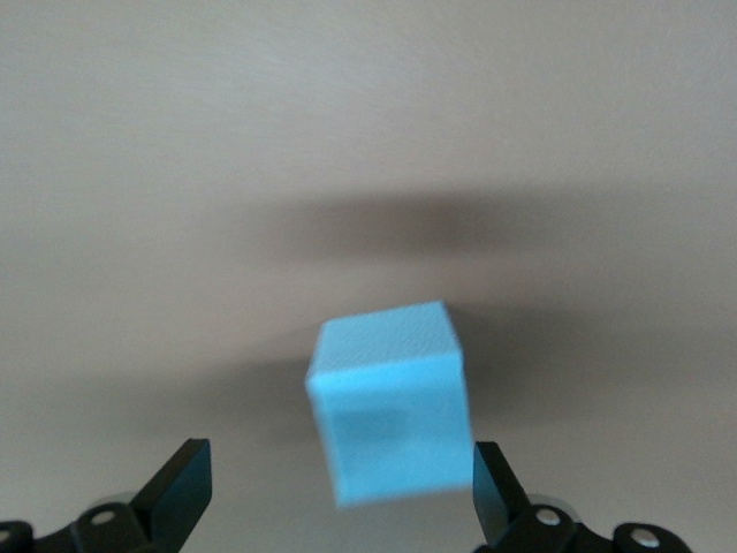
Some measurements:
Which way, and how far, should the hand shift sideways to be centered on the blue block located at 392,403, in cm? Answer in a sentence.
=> To line the gripper up with the blue block located at 392,403, it needs to move 1.8 cm to the right.
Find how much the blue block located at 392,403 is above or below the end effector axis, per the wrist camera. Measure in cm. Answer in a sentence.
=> In the wrist view, the vertical jog that puts the tool tip in line with the blue block located at 392,403 is 1.7 cm up.
